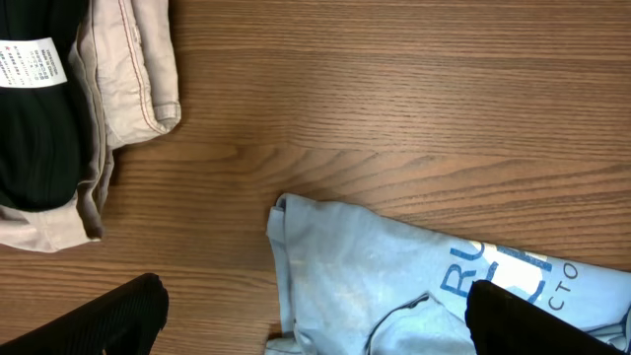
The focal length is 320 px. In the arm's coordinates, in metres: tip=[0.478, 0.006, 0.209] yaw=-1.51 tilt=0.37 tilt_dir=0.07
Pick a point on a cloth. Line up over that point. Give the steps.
Cloth: at (376, 274)
Where the gripper would land: (316, 194)
Offset right in the picture ≈ 0.055 m
Offset up in the picture ≈ -0.068 m
Picture right, in the arm's axes = (cos(yaw), sin(yaw)) = (cos(-1.51), sin(-1.51)) = (0.061, -0.998)
Picture up, in the arm's axes = (-sin(yaw), cos(yaw)) = (0.998, 0.061)
Move = offset right × picture right + offset up × picture up = 0.055 × (0.061, -0.998) + (-0.068) × (0.998, 0.061) = (-0.065, -0.059) m
New position = tip + move = (0.478, 0.006) + (-0.065, -0.059) = (0.413, -0.053) m
Length of the move = √((-0.065)² + (-0.059)²) = 0.088 m
Lined up already (within 0.02 m)? 0.088 ≥ 0.02, so no
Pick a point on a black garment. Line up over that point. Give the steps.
Black garment: at (44, 116)
Where the gripper would land: (316, 194)
Offset right in the picture ≈ -0.169 m
Offset up in the picture ≈ 0.061 m
Picture right, in the arm's axes = (cos(yaw), sin(yaw)) = (cos(-1.51), sin(-1.51)) = (0.061, -0.998)
Picture up, in the arm's axes = (-sin(yaw), cos(yaw)) = (0.998, 0.061)
Move = offset right × picture right + offset up × picture up = -0.169 × (0.061, -0.998) + 0.061 × (0.998, 0.061) = (0.051, 0.172) m
New position = tip + move = (0.478, 0.006) + (0.051, 0.172) = (0.529, 0.178) m
Length of the move = √(0.051² + 0.172²) = 0.179 m
Lined up already (within 0.02 m)? 0.179 ≥ 0.02, so no
